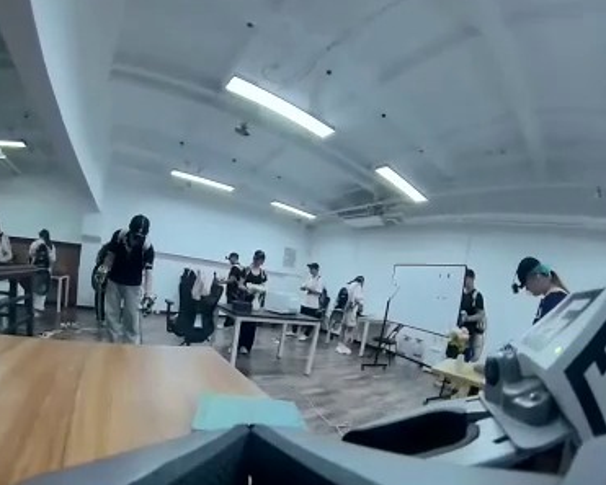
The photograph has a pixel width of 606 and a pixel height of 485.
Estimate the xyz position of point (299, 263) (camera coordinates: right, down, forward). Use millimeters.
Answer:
(-76, 546, 6500)

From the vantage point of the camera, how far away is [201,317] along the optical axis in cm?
245.6

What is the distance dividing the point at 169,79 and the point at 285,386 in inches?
155.96

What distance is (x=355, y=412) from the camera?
2.024 meters

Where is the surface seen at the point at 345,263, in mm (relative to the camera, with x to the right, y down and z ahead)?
(1040, 499, 6123)

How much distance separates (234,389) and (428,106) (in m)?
3.877

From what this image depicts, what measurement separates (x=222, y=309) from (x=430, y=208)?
4427 mm

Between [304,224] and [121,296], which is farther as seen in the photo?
[304,224]

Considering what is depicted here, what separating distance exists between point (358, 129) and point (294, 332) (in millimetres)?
3962

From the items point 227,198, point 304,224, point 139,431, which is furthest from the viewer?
point 304,224

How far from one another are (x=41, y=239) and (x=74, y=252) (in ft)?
4.342

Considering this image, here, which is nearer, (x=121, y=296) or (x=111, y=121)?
(x=121, y=296)

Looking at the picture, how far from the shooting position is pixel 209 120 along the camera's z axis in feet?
11.831

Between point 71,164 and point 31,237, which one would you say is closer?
point 71,164

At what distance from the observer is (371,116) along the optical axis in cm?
352.7

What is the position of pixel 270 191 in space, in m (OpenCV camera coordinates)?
(-0.728, -1.187, 5.780)

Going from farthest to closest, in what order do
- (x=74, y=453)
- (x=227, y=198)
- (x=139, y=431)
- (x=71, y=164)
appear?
(x=227, y=198)
(x=71, y=164)
(x=139, y=431)
(x=74, y=453)

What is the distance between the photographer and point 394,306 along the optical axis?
3622mm

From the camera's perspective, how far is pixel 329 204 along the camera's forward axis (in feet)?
20.951

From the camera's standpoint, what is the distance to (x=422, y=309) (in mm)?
3204

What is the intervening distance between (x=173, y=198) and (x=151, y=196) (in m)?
0.519

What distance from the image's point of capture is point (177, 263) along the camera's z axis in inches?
197.81

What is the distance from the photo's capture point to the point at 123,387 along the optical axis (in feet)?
1.464
